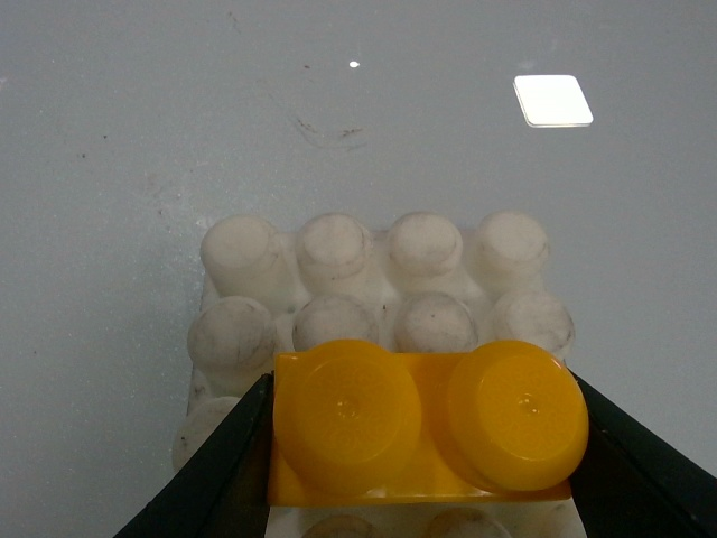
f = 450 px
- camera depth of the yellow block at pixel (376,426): 0.075 m
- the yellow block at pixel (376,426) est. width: 0.026 m
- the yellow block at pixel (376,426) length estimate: 0.054 m
